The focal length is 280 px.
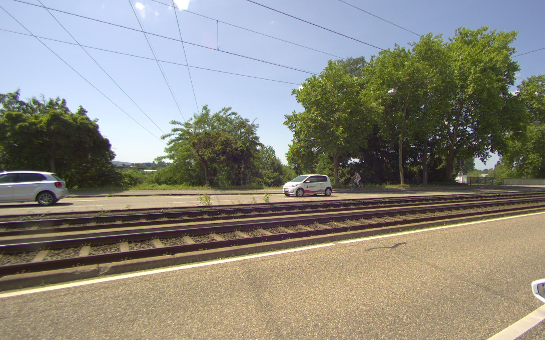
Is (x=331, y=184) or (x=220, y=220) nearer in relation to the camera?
(x=220, y=220)

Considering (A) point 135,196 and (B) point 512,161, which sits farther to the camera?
(B) point 512,161

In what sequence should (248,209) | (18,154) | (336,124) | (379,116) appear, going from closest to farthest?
(248,209), (18,154), (336,124), (379,116)

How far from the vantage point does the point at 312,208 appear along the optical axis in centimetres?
1083

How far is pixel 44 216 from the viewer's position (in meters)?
8.32

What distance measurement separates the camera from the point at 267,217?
28.5 ft

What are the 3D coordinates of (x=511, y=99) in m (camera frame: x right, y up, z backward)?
(30.59, 9.00, -36.06)

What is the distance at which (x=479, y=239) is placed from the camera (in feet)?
19.7

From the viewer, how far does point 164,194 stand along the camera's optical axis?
16.9 m

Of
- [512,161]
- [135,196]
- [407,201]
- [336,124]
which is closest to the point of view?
[407,201]

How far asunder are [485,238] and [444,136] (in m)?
35.9

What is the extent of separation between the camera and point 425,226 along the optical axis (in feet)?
24.3

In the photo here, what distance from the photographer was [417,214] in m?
10.4

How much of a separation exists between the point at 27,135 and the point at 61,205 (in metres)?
11.5

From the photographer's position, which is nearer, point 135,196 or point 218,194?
point 135,196

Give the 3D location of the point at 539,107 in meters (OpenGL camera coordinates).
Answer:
(33.31, 7.82, -35.13)

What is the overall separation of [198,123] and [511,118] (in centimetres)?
4232

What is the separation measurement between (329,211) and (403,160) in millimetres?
34334

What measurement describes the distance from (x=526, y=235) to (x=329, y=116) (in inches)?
782

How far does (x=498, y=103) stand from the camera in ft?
102

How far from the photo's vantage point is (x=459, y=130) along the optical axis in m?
41.4

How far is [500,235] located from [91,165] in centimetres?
3075

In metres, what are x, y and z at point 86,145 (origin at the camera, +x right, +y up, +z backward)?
(-13.47, 1.82, -19.96)
